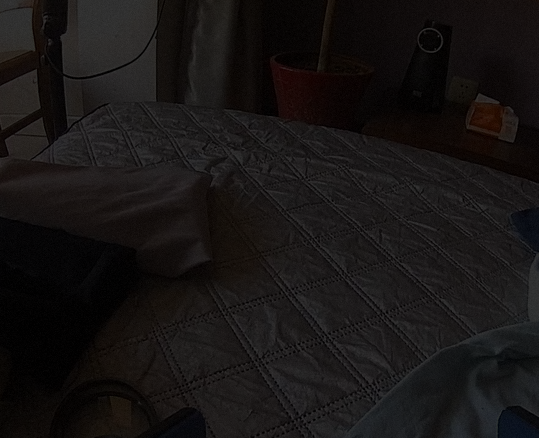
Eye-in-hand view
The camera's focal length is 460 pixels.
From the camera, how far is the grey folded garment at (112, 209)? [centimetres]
32 centimeters
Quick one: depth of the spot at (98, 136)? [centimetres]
55 centimeters
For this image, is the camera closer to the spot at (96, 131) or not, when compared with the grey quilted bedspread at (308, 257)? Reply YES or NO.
NO
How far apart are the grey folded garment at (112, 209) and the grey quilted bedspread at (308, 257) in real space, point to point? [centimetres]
16 centimeters
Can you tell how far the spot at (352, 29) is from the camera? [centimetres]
132 centimeters
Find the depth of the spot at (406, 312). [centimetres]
31 centimeters
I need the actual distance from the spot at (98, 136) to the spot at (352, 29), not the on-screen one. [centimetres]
102 centimeters
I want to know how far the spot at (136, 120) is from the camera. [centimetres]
61 centimeters
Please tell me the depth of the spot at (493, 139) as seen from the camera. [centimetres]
103 centimeters
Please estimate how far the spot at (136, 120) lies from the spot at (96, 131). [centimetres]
6 centimeters
